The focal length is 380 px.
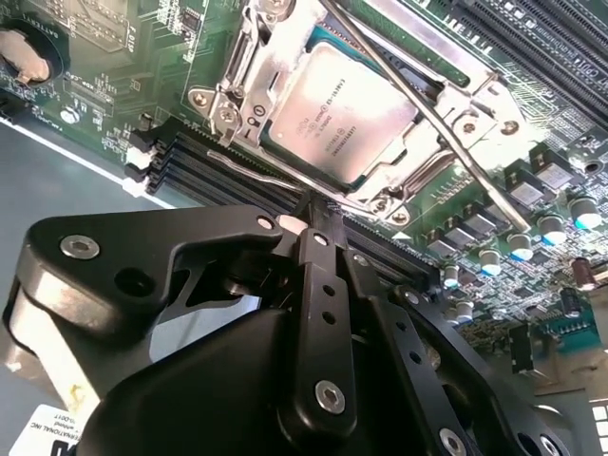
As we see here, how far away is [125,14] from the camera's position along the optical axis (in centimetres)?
12.5

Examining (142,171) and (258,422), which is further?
(142,171)

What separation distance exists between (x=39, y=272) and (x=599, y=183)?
16.0cm

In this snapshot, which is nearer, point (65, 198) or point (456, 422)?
point (456, 422)

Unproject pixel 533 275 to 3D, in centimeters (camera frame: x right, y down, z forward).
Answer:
(10.4, 2.2, 16.8)

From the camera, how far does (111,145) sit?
17.6 cm

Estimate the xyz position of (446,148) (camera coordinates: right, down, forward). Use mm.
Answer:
(49, -27, 128)

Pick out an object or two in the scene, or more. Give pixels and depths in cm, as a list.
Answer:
- cpu cover (432, 142): 12.5 cm

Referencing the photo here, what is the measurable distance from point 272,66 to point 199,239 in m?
0.062

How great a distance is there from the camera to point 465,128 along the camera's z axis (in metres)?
0.120

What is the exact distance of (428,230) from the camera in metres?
0.163

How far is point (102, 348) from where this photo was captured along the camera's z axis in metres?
0.065

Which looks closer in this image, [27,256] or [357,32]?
[27,256]

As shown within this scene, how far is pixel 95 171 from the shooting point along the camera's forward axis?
7.04 inches

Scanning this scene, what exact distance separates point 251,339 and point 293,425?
0.067ft

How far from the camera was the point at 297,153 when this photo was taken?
141 mm

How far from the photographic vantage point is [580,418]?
0.553 ft

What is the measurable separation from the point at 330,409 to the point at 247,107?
103mm
